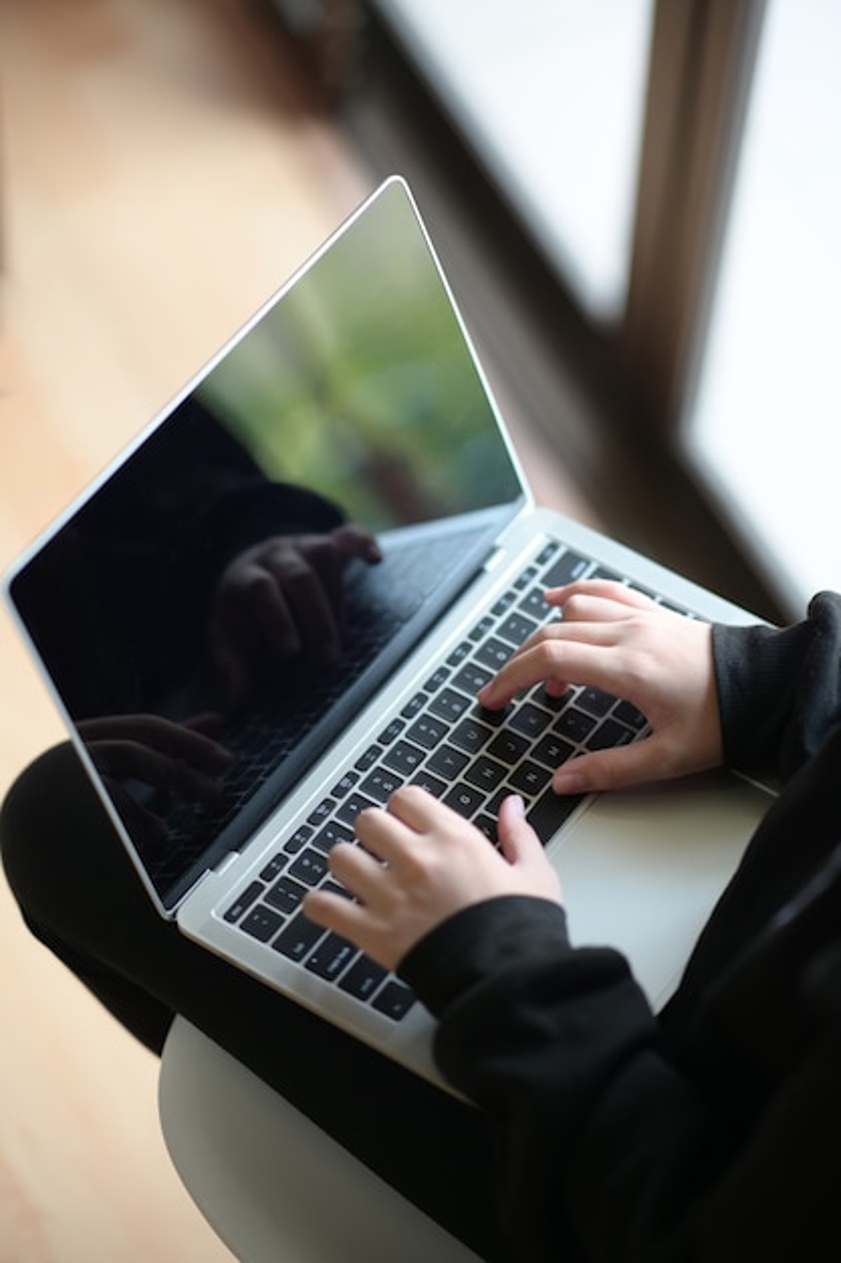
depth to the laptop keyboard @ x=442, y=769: 1.071 m
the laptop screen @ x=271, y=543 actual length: 0.291 m
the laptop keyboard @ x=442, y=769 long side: 0.236 m
